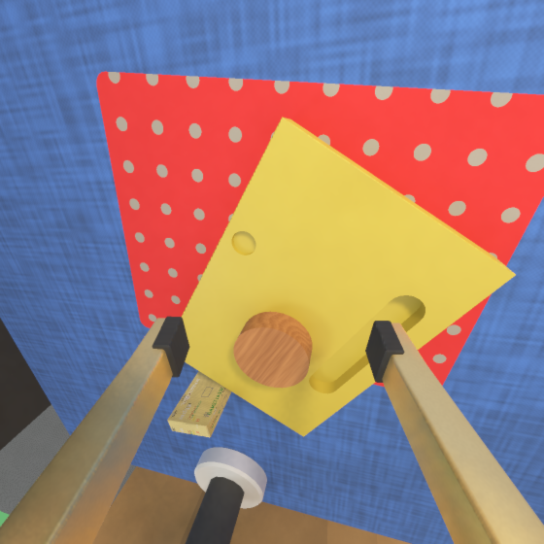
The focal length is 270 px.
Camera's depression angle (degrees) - 60 degrees
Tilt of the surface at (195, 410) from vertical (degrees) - 0 degrees
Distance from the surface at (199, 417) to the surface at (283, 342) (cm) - 11.2 centimetres
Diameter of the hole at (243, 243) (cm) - 1.6 centimetres
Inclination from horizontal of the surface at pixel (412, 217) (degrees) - 0 degrees
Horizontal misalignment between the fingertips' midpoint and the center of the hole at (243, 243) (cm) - 4.0 centimetres
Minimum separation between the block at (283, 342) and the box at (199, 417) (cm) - 0.9 centimetres
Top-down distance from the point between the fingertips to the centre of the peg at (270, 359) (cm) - 7.0 centimetres
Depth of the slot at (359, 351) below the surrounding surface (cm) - 1.1 centimetres
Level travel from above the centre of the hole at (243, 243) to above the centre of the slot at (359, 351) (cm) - 10.9 centimetres
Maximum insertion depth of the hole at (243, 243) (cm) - 0.4 centimetres
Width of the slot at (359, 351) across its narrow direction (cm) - 2.3 centimetres
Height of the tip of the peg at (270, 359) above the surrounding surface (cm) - 1.9 centimetres
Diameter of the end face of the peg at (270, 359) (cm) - 5.4 centimetres
